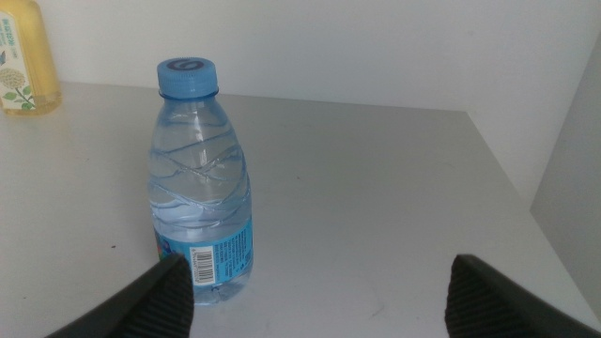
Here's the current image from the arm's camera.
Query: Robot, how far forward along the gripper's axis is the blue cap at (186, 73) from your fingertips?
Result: The blue cap at (186, 73) is 0.119 m ahead.
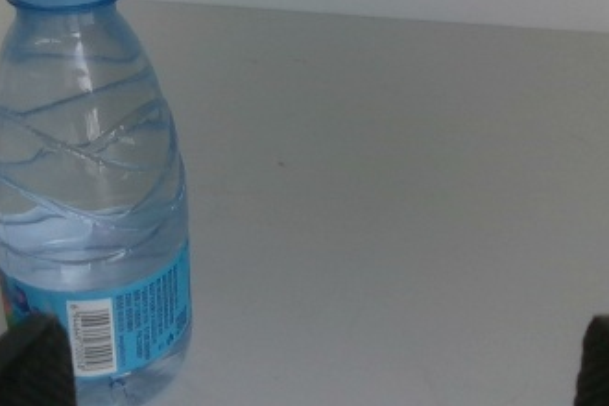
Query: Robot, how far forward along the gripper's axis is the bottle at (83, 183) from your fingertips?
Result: The bottle at (83, 183) is 0.124 m ahead.
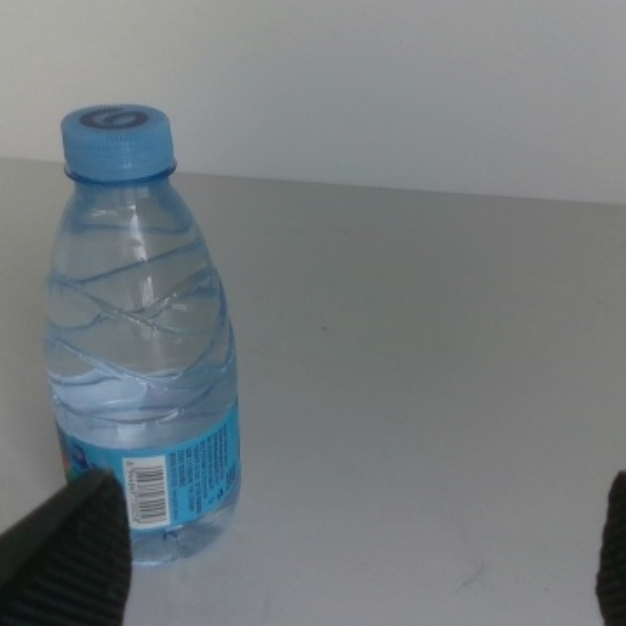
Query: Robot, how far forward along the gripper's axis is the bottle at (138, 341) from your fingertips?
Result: The bottle at (138, 341) is 0.124 m ahead.
